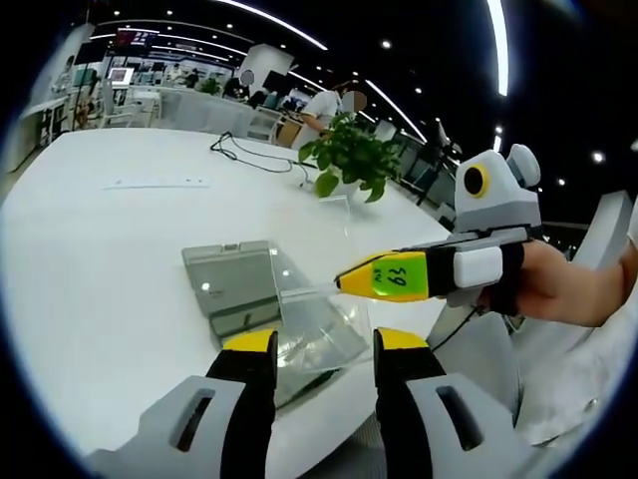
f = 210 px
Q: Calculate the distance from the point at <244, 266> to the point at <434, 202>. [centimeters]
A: 571.2
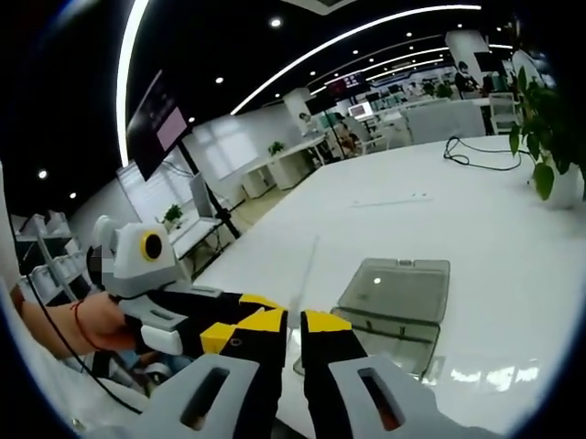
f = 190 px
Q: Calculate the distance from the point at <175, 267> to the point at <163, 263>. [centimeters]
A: 2.0
